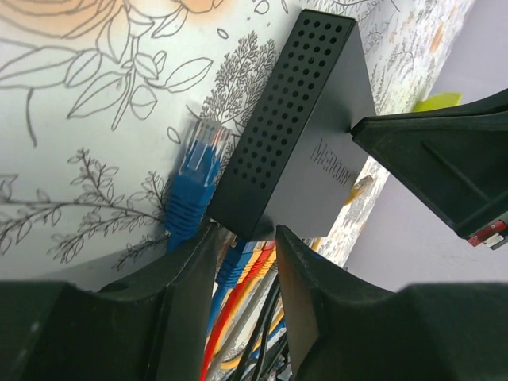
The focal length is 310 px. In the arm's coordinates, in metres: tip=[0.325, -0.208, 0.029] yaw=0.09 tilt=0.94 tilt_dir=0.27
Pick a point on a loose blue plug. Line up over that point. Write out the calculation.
Loose blue plug: pixel (194, 182)
Going straight down, the gripper lands at: (244, 231)
Error right in the image ≈ -0.021 m
Error up in the image ≈ 0.042 m
Image right, in the arm's axes = (cos(yaw), sin(yaw)) = (cos(0.09), sin(0.09)) = (0.996, 0.090)
Image up, in the arm's axes = (-sin(yaw), cos(yaw)) = (-0.090, 0.996)
Move = error right × image right + error up × image up = -0.021 × (0.996, 0.090) + 0.042 × (-0.090, 0.996) = (-0.025, 0.040) m
Target = tip + move = (0.325, -0.208) + (-0.025, 0.040) = (0.300, -0.168) m
Distance to move = √((-0.025)² + 0.040²) = 0.047 m
Lined up before moving (within 0.02 m)? 0.047 ≥ 0.02, so no
